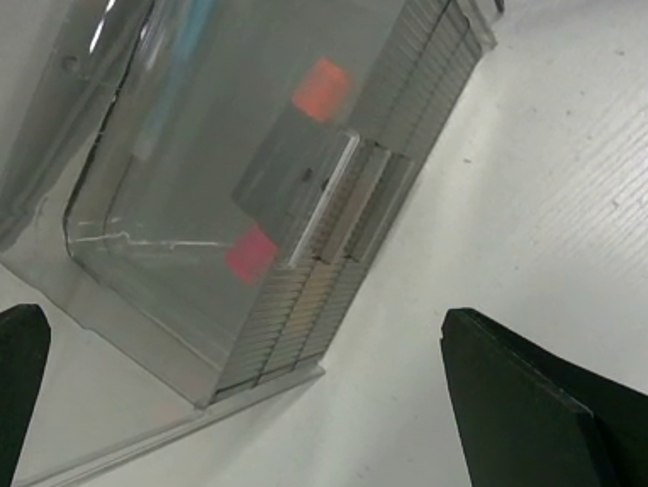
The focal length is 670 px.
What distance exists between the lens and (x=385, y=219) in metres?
0.423

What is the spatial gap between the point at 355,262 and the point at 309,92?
0.351 feet

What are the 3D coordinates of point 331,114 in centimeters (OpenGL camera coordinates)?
(0.4, 7.4, -38.5)

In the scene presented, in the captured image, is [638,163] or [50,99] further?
[638,163]

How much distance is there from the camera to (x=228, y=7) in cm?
42.3

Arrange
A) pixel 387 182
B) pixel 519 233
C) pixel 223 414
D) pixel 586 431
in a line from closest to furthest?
pixel 586 431, pixel 223 414, pixel 387 182, pixel 519 233

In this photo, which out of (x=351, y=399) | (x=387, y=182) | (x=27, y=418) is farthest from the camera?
(x=351, y=399)

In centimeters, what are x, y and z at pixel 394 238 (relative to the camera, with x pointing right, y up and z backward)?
(4.7, 0.3, -45.3)

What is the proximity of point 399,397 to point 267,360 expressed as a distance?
0.123 meters

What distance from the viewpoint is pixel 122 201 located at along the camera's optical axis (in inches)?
17.92

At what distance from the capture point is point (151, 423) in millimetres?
295

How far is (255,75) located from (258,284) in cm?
16.5

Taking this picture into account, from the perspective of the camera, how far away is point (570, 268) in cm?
41.2

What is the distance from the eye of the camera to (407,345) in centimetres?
44.8

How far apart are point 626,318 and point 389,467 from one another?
17.8 cm

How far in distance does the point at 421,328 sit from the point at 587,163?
144 millimetres

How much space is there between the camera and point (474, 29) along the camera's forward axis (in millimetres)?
391

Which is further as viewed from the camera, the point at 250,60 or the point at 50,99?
the point at 250,60

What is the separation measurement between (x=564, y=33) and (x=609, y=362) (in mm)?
200

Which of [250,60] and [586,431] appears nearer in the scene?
[586,431]

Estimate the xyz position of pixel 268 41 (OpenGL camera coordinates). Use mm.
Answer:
(-35, 127, -415)

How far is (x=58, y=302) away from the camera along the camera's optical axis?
35.3 cm

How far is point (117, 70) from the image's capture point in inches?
16.63
